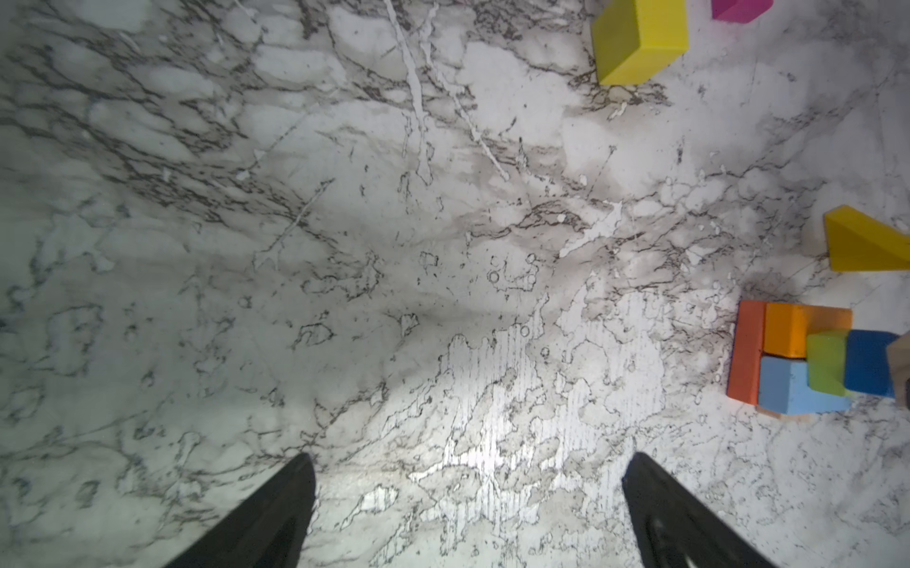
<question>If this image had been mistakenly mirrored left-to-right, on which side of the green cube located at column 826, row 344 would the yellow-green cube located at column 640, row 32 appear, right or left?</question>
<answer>Right.</answer>
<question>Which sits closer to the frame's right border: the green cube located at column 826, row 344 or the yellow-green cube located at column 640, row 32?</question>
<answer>The green cube.</answer>
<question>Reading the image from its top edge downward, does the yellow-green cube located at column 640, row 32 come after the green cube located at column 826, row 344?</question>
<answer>No.</answer>
